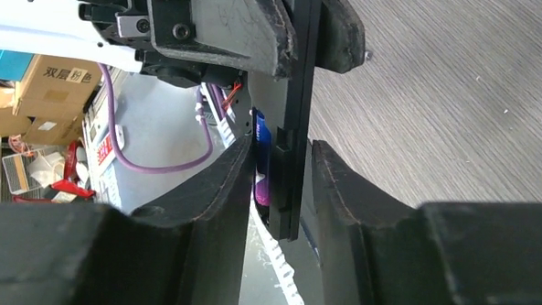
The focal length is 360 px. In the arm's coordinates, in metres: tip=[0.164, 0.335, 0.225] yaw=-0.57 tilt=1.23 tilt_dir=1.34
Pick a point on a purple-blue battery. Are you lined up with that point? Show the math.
Purple-blue battery: pixel (261, 132)
Where the gripper would land, going straight down: (454, 163)
Offset right in the image: about 0.006 m, ignoring height (the point only appears left of the landing spot because of the viewpoint)
Offset up in the image: about 0.003 m
Image right, in the arm's axes = (cos(yaw), sin(yaw)) = (cos(-0.57), sin(-0.57)) = (0.842, -0.540)
Image up, in the arm's axes = (-sin(yaw), cos(yaw)) = (0.540, 0.842)
Move = offset right * image right + offset up * image up = 0.006 * (0.842, -0.540) + 0.003 * (0.540, 0.842) = (0.007, -0.001) m
New position = tip + move = (0.164, 0.335) + (0.007, -0.001) = (0.171, 0.334) m
Distance to move = sqrt(0.007^2 + (-0.001)^2) = 0.007 m
Lined up (within 0.02 m)? 0.007 < 0.02, so yes
